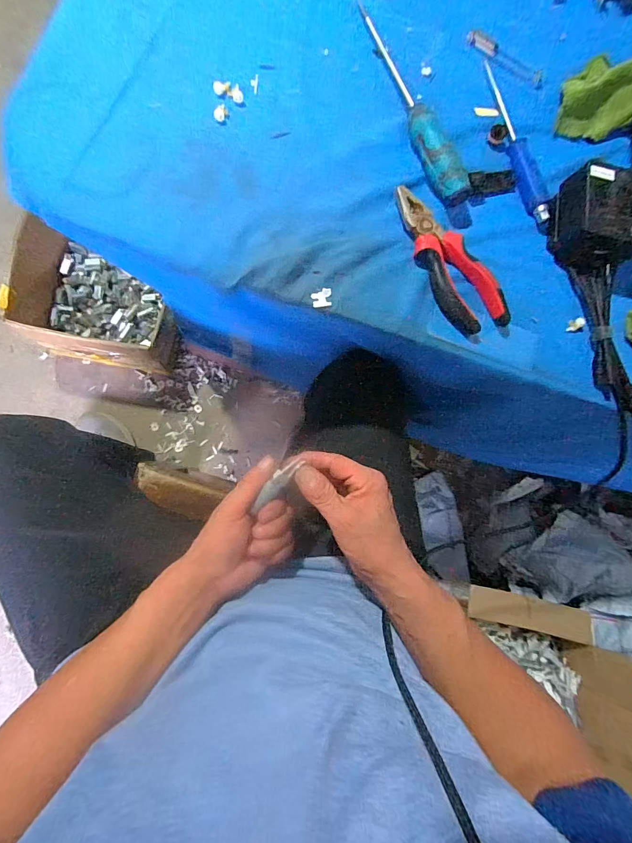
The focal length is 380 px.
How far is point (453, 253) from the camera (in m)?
0.36
